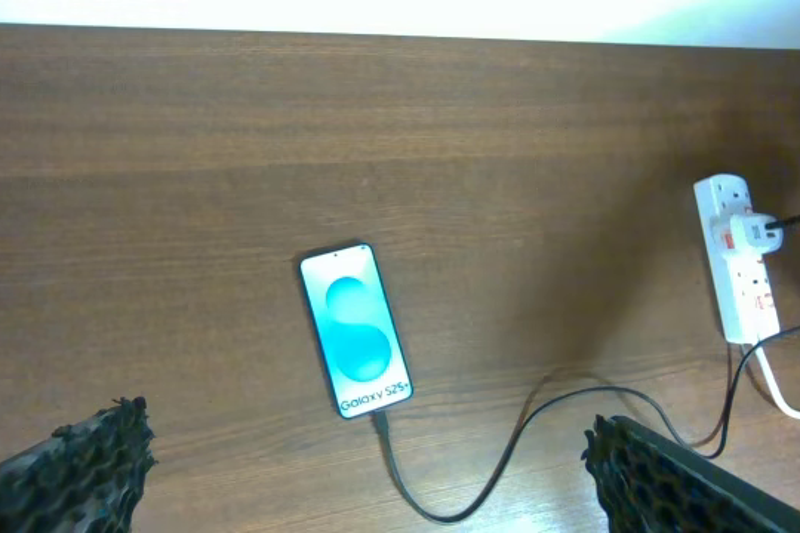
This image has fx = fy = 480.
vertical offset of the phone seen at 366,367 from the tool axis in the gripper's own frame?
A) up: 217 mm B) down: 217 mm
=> B
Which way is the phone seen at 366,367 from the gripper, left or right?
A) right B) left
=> B
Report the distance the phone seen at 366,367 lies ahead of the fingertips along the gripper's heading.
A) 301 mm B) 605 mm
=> A
